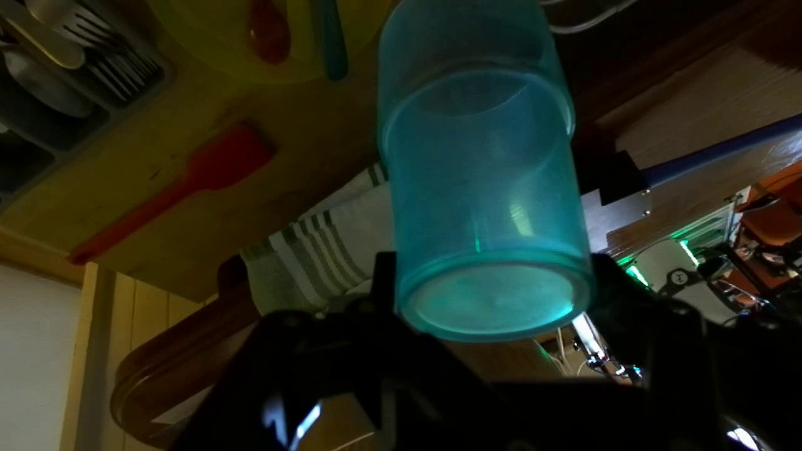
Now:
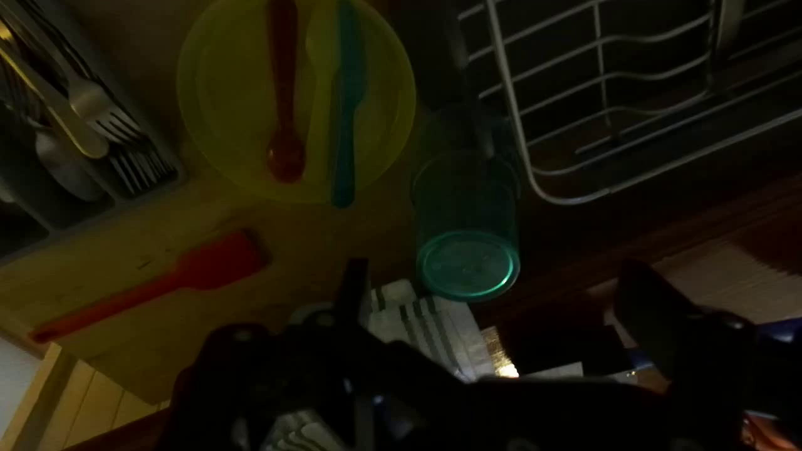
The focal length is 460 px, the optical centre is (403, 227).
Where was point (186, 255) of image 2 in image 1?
[193, 157]
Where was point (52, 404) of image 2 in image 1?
[106, 318]
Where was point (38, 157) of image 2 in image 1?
[15, 80]
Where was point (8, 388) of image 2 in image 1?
[58, 314]
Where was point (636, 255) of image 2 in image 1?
[645, 76]
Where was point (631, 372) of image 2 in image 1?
[646, 191]
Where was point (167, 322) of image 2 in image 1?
[192, 225]
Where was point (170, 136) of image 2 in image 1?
[142, 31]
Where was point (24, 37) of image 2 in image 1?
out of view
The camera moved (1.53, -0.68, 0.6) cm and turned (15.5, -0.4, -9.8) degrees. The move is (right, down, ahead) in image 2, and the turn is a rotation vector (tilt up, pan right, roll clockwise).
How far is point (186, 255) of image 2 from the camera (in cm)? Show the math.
In image 1: (193, 157)
Lens distortion: small
Corrected for the turn = (193, 157) rotated by (-15.5, 0.4, 9.8) degrees = (204, 248)
Parallax in x = 204 - 186 = 18 px
Pixels from centre = 204 - 403 = -199 px
Depth = (focal length * move right - pixels from centre * move ahead) / parallax = (460 * 1.53 - (-199) * 0.6) / 18 = (703.8 - (-119.4)) / 18 = 823.2 / 18 = 45.7 cm
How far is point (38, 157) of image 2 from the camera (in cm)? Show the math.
In image 1: (15, 80)
Lens distortion: small
Corrected for the turn = (15, 80) rotated by (-15.5, 0.4, 9.8) degrees = (63, 151)
Parallax in x = 63 - 38 = 25 px
Pixels from centre = 63 - 403 = -340 px
Depth = (focal length * move right - pixels from centre * move ahead) / parallax = (460 * 1.53 - (-340) * 0.6) / 25 = (703.8 - (-204)) / 25 = 907.8 / 25 = 36.3 cm
